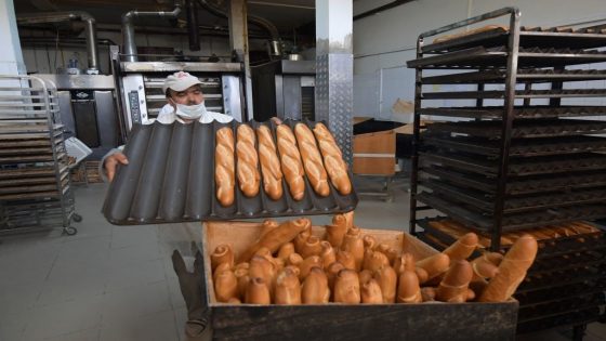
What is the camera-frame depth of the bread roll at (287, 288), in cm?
71.0
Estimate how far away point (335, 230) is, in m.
1.099
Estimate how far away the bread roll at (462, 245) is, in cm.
91.5
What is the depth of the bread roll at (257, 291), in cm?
70.5
